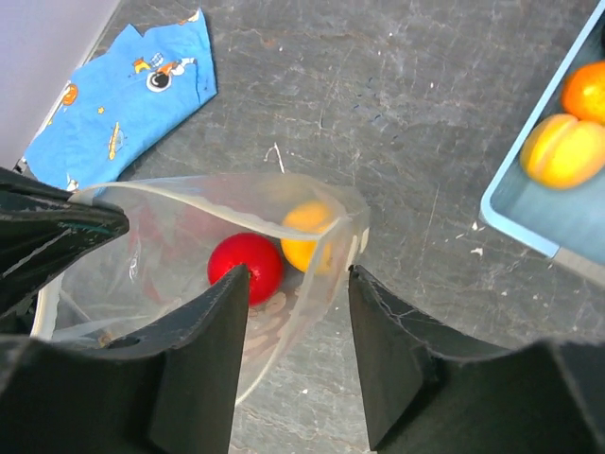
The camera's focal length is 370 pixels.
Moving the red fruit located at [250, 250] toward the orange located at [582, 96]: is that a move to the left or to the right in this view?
Right.
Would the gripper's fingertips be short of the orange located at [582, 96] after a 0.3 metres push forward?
Nope.
